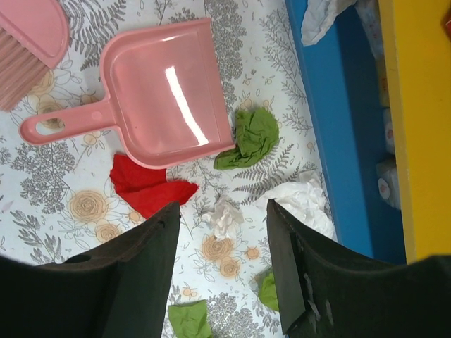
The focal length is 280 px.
**In an upside-down mirrored copy of this picture, flipped only top to bottom, which half holds the dustpan handle: right or left?
[a] right
[b] left**
[b]

**Should a centred tool travel towards or away from the right side of the frame to grab the dustpan handle?
[a] towards
[b] away from**
[b]

